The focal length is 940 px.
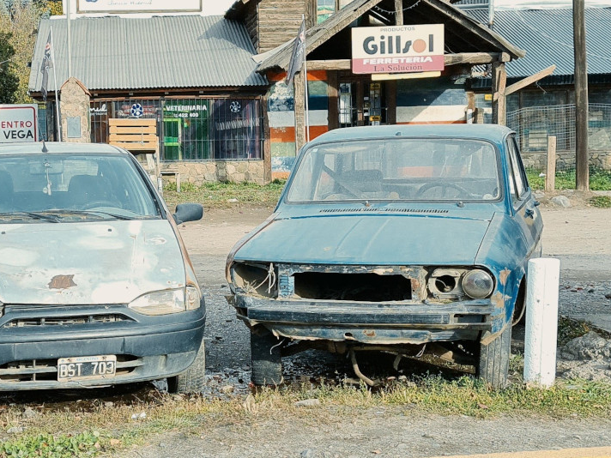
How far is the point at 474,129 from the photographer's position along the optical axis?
7103 mm

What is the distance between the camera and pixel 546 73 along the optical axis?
73.0 feet

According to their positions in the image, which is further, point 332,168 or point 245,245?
point 332,168

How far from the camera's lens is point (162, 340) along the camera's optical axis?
215 inches

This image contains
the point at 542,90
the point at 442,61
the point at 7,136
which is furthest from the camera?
the point at 542,90

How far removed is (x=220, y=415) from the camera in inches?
206

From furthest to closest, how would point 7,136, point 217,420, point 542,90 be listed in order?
point 542,90 → point 7,136 → point 217,420

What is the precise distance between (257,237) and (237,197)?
1471 cm

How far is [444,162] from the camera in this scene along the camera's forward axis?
22.2ft

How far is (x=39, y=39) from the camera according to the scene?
2701 cm

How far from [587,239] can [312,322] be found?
990cm

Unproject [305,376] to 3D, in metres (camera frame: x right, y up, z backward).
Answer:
(0.00, -1.03, -6.59)

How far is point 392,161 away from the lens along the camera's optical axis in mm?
6842

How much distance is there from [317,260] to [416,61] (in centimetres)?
1767

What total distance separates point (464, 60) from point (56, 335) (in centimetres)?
1866

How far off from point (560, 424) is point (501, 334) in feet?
2.49

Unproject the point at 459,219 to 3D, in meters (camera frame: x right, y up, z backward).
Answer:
(1.00, 0.06, -6.08)

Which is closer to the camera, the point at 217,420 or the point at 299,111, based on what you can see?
the point at 217,420

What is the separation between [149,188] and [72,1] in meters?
24.2

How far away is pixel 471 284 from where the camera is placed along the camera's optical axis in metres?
5.28

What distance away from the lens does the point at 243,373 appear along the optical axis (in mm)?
6709

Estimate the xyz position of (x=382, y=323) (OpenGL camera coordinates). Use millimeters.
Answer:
(435, -538, -5334)

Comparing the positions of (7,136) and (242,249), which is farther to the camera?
(7,136)
